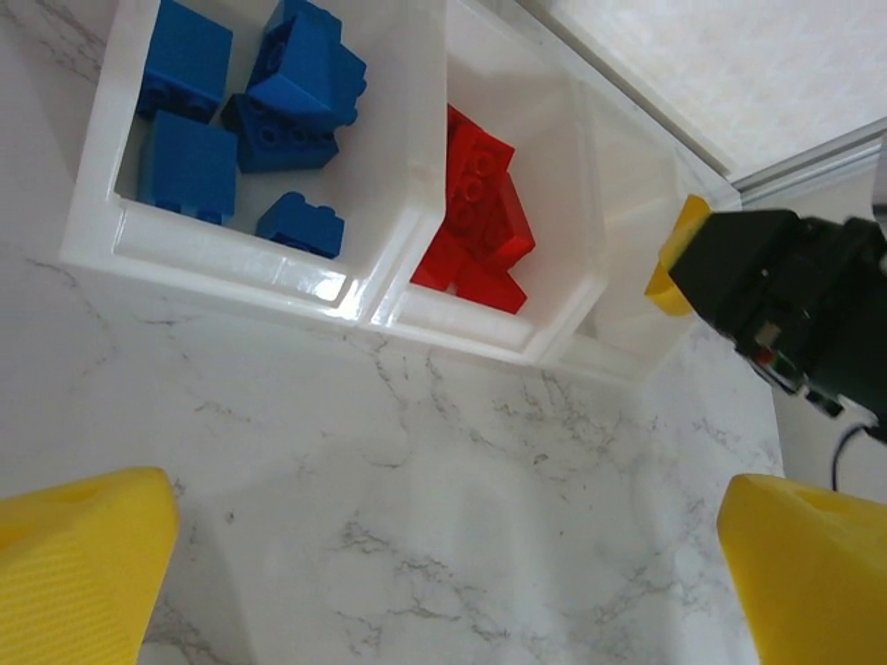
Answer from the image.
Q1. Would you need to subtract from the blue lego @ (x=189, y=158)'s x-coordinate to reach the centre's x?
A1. no

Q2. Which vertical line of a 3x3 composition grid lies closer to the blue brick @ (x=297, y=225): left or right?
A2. left

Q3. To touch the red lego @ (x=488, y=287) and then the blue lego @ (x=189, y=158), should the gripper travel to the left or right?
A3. left

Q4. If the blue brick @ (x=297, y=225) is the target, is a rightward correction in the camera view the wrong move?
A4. yes

